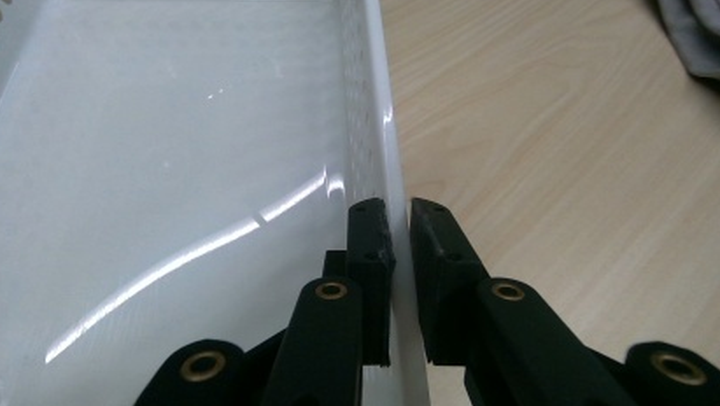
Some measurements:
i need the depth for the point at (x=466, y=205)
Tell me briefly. Roughly 19.8 centimetres from the viewpoint.
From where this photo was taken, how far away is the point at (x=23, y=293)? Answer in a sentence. It's about 17.1 centimetres away.
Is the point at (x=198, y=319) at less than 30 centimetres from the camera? yes
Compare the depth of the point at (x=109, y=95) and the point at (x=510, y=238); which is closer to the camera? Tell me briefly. Looks like the point at (x=510, y=238).
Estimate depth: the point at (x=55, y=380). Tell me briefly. Depth: 15.3 centimetres.
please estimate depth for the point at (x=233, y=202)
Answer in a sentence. That's 19.7 centimetres.
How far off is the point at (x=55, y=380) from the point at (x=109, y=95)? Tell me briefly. approx 15.2 centimetres
